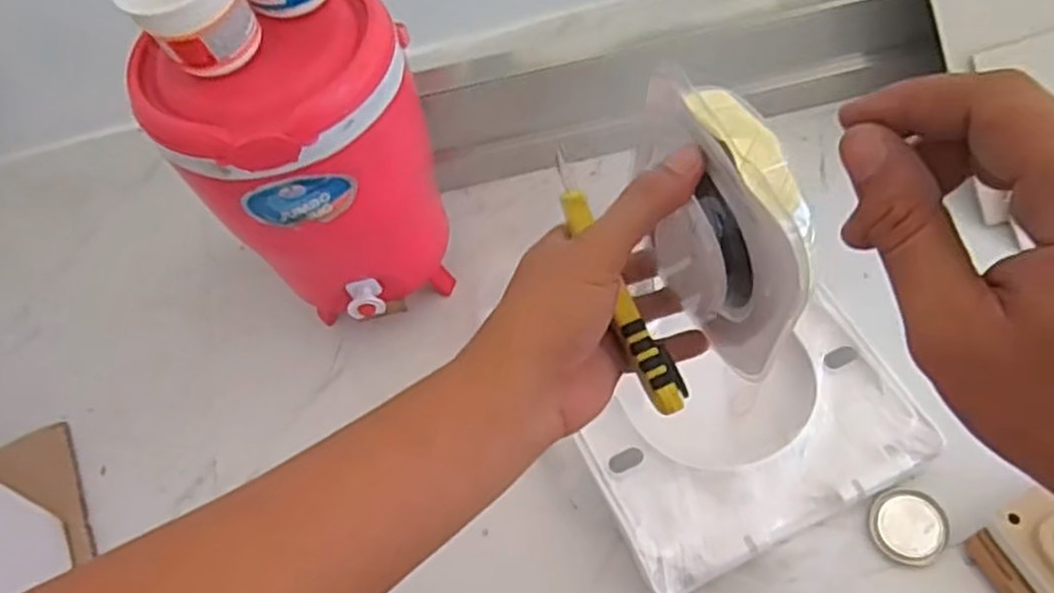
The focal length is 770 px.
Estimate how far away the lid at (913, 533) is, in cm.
78.0
